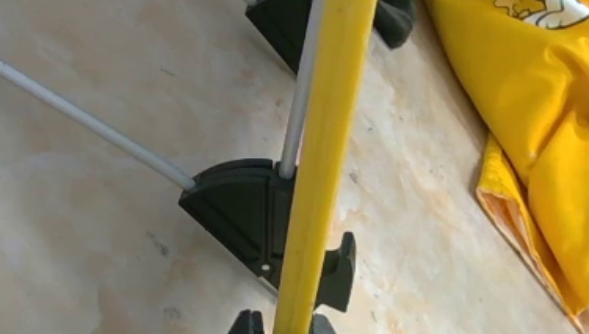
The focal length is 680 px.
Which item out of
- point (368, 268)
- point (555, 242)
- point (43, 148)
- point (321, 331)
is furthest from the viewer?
point (555, 242)

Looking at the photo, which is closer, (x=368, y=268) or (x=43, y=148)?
(x=43, y=148)

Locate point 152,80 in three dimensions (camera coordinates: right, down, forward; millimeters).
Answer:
(-58, -35, 282)

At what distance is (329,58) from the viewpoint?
9.0 cm

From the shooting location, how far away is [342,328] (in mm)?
281

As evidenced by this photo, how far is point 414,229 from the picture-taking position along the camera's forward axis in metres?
0.382

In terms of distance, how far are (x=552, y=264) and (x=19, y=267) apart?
0.410 m

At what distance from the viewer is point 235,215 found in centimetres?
22.9

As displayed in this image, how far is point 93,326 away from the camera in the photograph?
0.635ft

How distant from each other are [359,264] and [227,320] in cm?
10.1

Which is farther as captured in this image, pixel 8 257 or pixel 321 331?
pixel 8 257

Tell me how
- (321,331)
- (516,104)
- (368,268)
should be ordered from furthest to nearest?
(516,104) → (368,268) → (321,331)

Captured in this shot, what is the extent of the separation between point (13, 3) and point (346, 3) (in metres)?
0.198

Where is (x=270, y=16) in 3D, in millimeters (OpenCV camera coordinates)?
(-12, -71, 335)

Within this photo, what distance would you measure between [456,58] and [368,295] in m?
0.328

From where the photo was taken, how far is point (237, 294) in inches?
9.71

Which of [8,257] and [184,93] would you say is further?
[184,93]

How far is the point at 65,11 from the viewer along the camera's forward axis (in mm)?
265

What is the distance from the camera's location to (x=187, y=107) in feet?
0.950

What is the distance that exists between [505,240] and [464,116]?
122 mm

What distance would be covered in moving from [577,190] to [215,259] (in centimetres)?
35.9

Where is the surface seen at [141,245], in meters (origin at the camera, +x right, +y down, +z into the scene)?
(-0.052, 0.027, 0.226)

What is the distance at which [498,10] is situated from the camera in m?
0.561
